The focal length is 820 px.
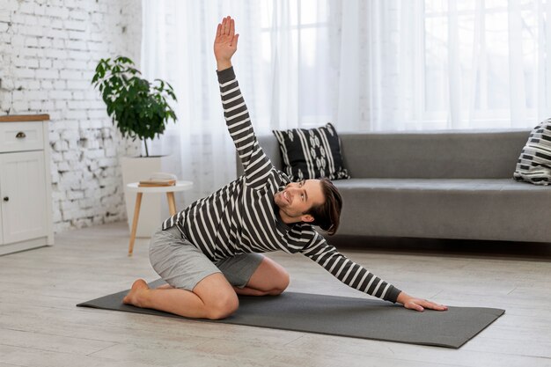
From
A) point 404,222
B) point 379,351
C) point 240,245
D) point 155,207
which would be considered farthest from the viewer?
point 155,207

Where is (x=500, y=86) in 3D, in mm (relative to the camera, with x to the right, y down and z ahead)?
(1358, -585, 4965)

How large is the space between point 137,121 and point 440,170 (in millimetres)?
1973

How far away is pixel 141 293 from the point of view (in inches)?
128

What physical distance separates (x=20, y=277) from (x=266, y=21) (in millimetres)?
2585

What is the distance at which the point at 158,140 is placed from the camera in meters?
6.18

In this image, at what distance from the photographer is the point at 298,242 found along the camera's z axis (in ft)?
10.0

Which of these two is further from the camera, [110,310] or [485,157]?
[485,157]

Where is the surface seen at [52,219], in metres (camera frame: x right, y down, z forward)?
(-1.37, 0.22, 5.05)

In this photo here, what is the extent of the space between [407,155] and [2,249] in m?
2.45

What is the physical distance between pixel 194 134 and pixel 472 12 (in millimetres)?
2175

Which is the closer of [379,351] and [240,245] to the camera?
[379,351]

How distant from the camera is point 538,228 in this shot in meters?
4.09

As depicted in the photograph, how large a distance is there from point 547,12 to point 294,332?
2.83 m

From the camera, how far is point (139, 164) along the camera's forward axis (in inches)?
216

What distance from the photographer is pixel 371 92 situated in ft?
17.5

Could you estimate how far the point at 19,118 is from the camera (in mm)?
4742

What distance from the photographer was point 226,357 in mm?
2586

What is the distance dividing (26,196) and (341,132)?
1963 millimetres

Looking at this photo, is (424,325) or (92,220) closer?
(424,325)

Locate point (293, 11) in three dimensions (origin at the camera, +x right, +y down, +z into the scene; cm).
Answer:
(12, -117, 558)

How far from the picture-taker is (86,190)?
19.6 ft

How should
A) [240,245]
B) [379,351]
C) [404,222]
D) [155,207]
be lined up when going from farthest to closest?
[155,207] → [404,222] → [240,245] → [379,351]
